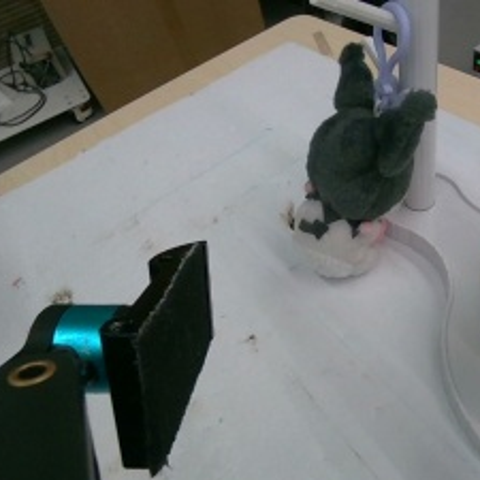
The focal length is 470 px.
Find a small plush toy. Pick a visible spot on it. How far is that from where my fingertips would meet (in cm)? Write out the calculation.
Where the fingertips would meet: pixel (337, 282), depth ≈ 11.2 cm
Small plush toy: pixel (365, 141), depth ≈ 23.6 cm
Ahead = object depth - fingertip depth = 23.6 - 11.2 = 12.4 cm
Right of the fingertips ≈ 2.4 cm
Down from the fingertips ≈ -6.4 cm
Distance = sqrt(ahead^2 + right^2 + down^2) = sqrt(12.4^2 + 2.4^2 + (-6.4)^2) = 14.2 cm
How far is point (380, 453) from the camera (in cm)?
22.8
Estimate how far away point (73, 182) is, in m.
0.437
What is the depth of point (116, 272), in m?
0.347
